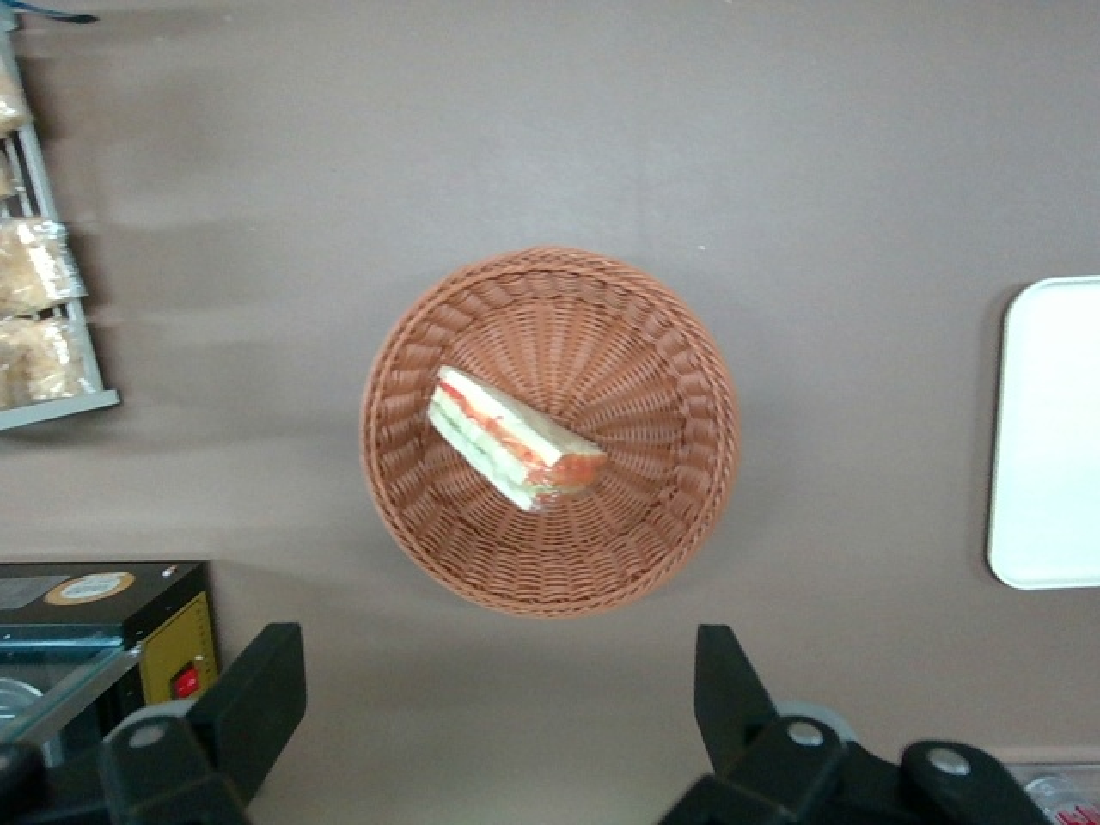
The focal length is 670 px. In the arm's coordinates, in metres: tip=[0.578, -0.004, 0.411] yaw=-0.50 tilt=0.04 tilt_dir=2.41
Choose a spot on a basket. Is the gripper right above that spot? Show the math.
Basket: pixel (593, 370)
Where the gripper would land: (553, 421)
Error right in the image ≈ 0.031 m
Error up in the image ≈ 0.033 m
Image right, in the arm's axes = (cos(yaw), sin(yaw)) = (cos(-0.50), sin(-0.50)) = (0.878, -0.479)
Image up, in the arm's axes = (-sin(yaw), cos(yaw)) = (0.479, 0.878)
Move = error right * image right + error up * image up = 0.031 * (0.878, -0.479) + 0.033 * (0.479, 0.878) = (0.043, 0.014) m
Target = tip + move = (0.578, -0.004) + (0.043, 0.014) = (0.621, 0.010) m
Distance to move = sqrt(0.043^2 + 0.014^2) = 0.045 m
Lined up (within 0.02 m)? 0.045 >= 0.02, so no
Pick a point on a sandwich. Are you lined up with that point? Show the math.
Sandwich: pixel (513, 437)
Where the gripper would land: (553, 421)
Error right in the image ≈ -0.028 m
Error up in the image ≈ -0.006 m
Image right, in the arm's axes = (cos(yaw), sin(yaw)) = (cos(-0.50), sin(-0.50)) = (0.878, -0.479)
Image up, in the arm's axes = (-sin(yaw), cos(yaw)) = (0.479, 0.878)
Move = error right * image right + error up * image up = -0.028 * (0.878, -0.479) + (-0.006) * (0.479, 0.878) = (-0.027, 0.008) m
Target = tip + move = (0.578, -0.004) + (-0.027, 0.008) = (0.551, 0.004) m
Distance to move = sqrt((-0.027)^2 + 0.008^2) = 0.028 m
Lined up (within 0.02 m)? 0.028 >= 0.02, so no
